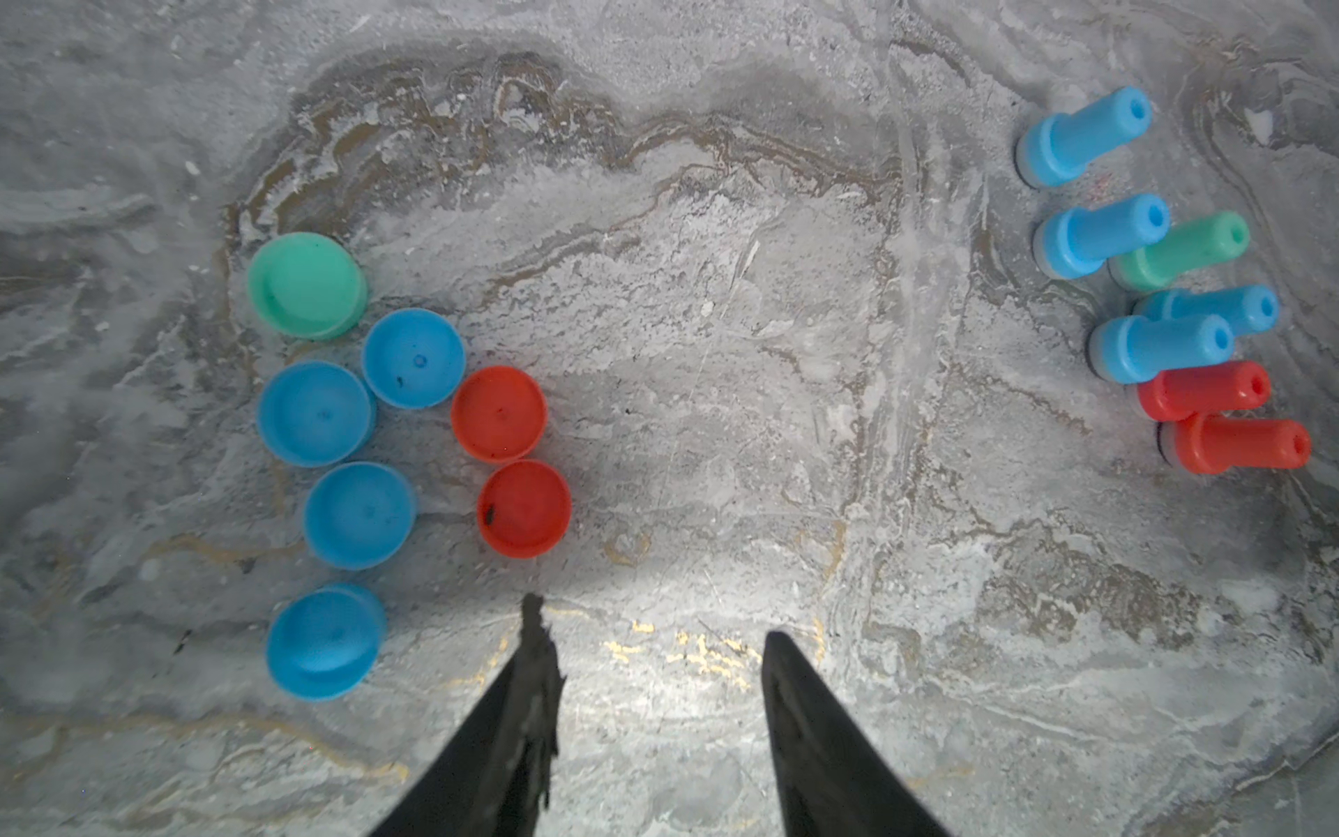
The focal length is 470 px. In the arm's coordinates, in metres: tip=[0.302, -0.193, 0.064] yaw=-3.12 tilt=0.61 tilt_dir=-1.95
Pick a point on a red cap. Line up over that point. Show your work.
Red cap: pixel (523, 510)
Spot straight below the gripper: (615, 581)
Gap right in the image ≈ -0.028 m
Gap up in the image ≈ 0.023 m
Image right, in the arm's axes = (cos(yaw), sin(yaw)) = (cos(-3.12), sin(-3.12)) = (-1.000, -0.022)
Image up, in the arm's axes = (-sin(yaw), cos(yaw)) = (0.022, -1.000)
Move = gap right × image right + gap up × image up = -0.028 × (-1.000, -0.022) + 0.023 × (0.022, -1.000) = (0.029, -0.022) m
Goal = tip + move = (0.302, -0.193) + (0.029, -0.022) = (0.331, -0.215) m
Distance to move = √(0.029² + (-0.022)²) = 0.036 m
Lined up already (within 0.02 m)? 0.036 ≥ 0.02, so no
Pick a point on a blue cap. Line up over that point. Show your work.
Blue cap: pixel (328, 632)
Spot straight below the gripper: (615, 581)
Gap right in the image ≈ -0.076 m
Gap up in the image ≈ -0.005 m
Image right, in the arm's axes = (cos(yaw), sin(yaw)) = (cos(-3.12), sin(-3.12)) = (-1.000, -0.022)
Image up, in the arm's axes = (-sin(yaw), cos(yaw)) = (0.022, -1.000)
Move = gap right × image right + gap up × image up = -0.076 × (-1.000, -0.022) + (-0.005) × (0.022, -1.000) = (0.076, 0.007) m
Goal = tip + move = (0.302, -0.193) + (0.076, 0.007) = (0.378, -0.186) m
Distance to move = √(0.076² + 0.007²) = 0.076 m
Lined up already (within 0.02 m)? 0.076 ≥ 0.02, so no
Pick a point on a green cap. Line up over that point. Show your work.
Green cap: pixel (304, 280)
Spot straight below the gripper: (615, 581)
Gap right in the image ≈ -0.085 m
Gap up in the image ≈ 0.082 m
Image right, in the arm's axes = (cos(yaw), sin(yaw)) = (cos(-3.12), sin(-3.12)) = (-1.000, -0.022)
Image up, in the arm's axes = (-sin(yaw), cos(yaw)) = (0.022, -1.000)
Move = gap right × image right + gap up × image up = -0.085 × (-1.000, -0.022) + 0.082 × (0.022, -1.000) = (0.087, -0.080) m
Goal = tip + move = (0.302, -0.193) + (0.087, -0.080) = (0.389, -0.273) m
Distance to move = √(0.087² + (-0.080)²) = 0.118 m
Lined up already (within 0.02 m)? 0.118 ≥ 0.02, so no
